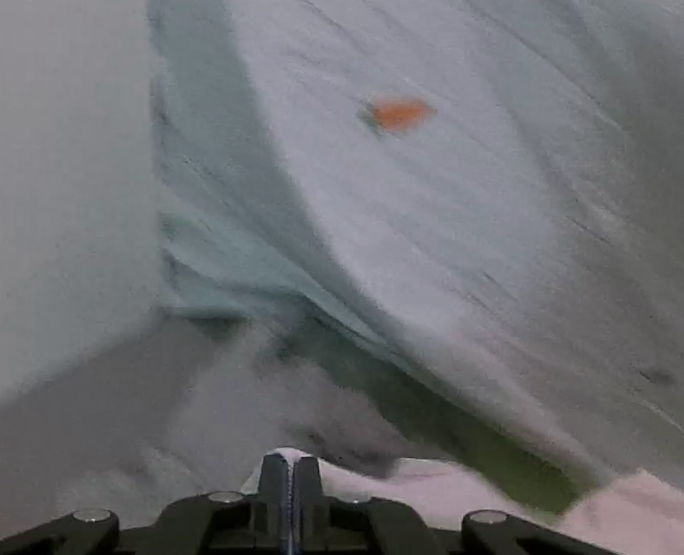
Question: Less than 10in from the camera: is that where the spot at pixel x=428, y=412 is?
Answer: Nope

Question: Camera-to-pale white garment at x=500, y=96 range? Roughly is fine.
Answer: 22in.

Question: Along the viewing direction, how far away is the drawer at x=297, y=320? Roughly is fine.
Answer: I can't tell, because I don't see any drawer.

Question: Now find how far the spot at pixel x=372, y=54 is from the spot at pixel x=65, y=285. Roughly is fine.
Answer: I'd say 16in.

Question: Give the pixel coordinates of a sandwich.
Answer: I can't answer that: there isn't a sandwich in the photo.

